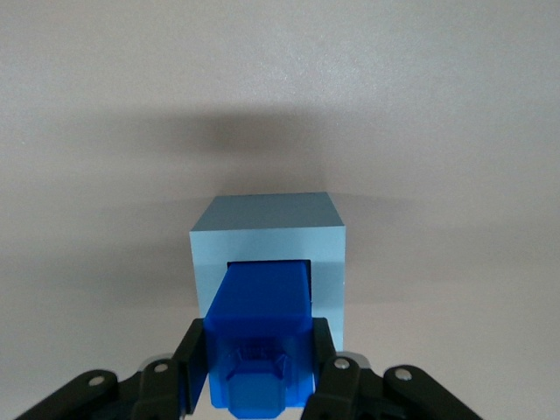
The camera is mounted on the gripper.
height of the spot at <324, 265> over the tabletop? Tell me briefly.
It's 7.8 cm up.
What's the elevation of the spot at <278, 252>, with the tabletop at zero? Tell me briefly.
It's 7.8 cm up.
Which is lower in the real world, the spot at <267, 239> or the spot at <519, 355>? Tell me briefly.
It's the spot at <519, 355>.
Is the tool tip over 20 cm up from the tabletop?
No
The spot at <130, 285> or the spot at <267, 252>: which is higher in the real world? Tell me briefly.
The spot at <267, 252> is higher.
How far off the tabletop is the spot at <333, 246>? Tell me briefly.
It's 7.8 cm up.
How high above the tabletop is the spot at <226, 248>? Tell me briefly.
Its height is 7.8 cm.
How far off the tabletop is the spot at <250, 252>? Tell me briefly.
It's 7.8 cm up.
